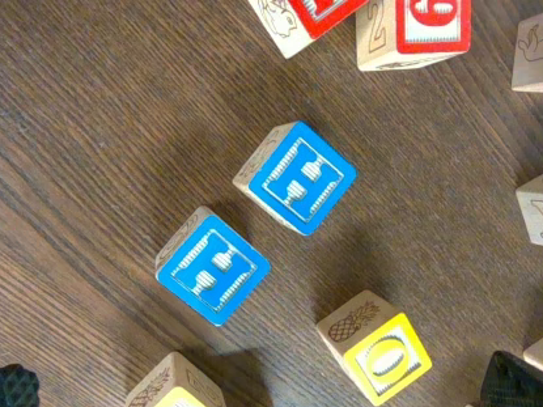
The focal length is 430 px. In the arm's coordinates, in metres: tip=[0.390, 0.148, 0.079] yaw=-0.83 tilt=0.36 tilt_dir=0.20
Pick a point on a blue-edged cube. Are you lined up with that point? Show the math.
Blue-edged cube: pixel (212, 268)
Going straight down, the gripper lands at: (212, 307)
Error right in the image: about 0.000 m
Error up in the image: about 0.013 m
Image right, in the arm's axes = (cos(yaw), sin(yaw)) = (cos(-0.83), sin(-0.83)) = (0.675, -0.738)
Image up, in the arm's axes = (-sin(yaw), cos(yaw)) = (0.738, 0.675)
Move = error right * image right + error up * image up = 0.000 * (0.675, -0.738) + 0.013 * (0.738, 0.675) = (0.010, 0.009) m
New position = tip + move = (0.390, 0.148) + (0.010, 0.009) = (0.400, 0.157) m
Distance to move = sqrt(0.010^2 + 0.009^2) = 0.013 m
Lined up (within 0.02 m)? 0.013 < 0.02, so yes
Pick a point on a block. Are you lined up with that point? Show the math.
Block: pixel (296, 177)
Going straight down, the gripper lands at: (212, 307)
Error right in the image: about 0.030 m
Error up in the image: about 0.046 m
Image right, in the arm's axes = (cos(yaw), sin(yaw)) = (cos(-0.83), sin(-0.83)) = (0.675, -0.738)
Image up, in the arm's axes = (-sin(yaw), cos(yaw)) = (0.738, 0.675)
Move = error right * image right + error up * image up = 0.030 * (0.675, -0.738) + 0.046 * (0.738, 0.675) = (0.054, 0.009) m
New position = tip + move = (0.390, 0.148) + (0.054, 0.009) = (0.444, 0.157) m
Distance to move = sqrt(0.054^2 + 0.009^2) = 0.055 m
Lined up (within 0.02 m)? 0.055 >= 0.02, so no
